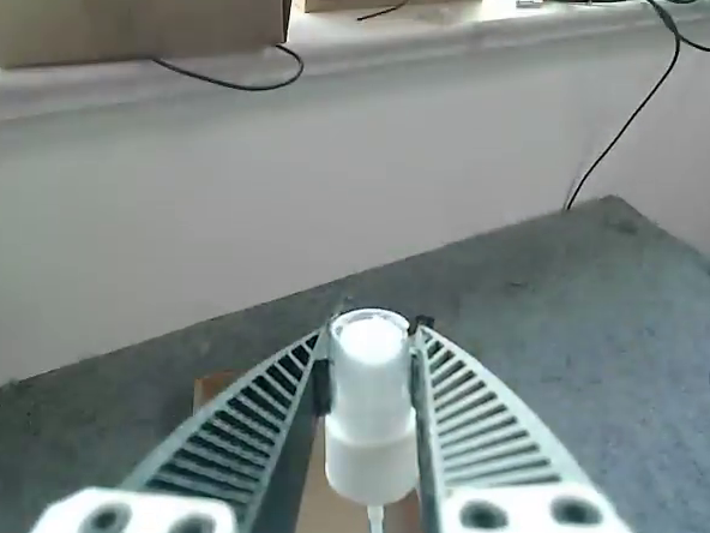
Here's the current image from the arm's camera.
the spot at pixel x=25, y=12 depth:
0.303m
lens-to-plain white wall at x=325, y=191 distance:
0.525m
distance the spot at pixel x=589, y=274 to the pale ledge at x=444, y=30:
0.333m
the pale ledge at x=444, y=30 distance from lens:
0.453m
the spot at pixel x=348, y=443 distance from lens:
0.140m
more distant: the spot at pixel x=463, y=384 or the spot at pixel x=589, y=274:
the spot at pixel x=589, y=274
range to the spot at pixel x=524, y=233:
0.692m
lens-to-spot at pixel x=522, y=330 distance:
0.551m
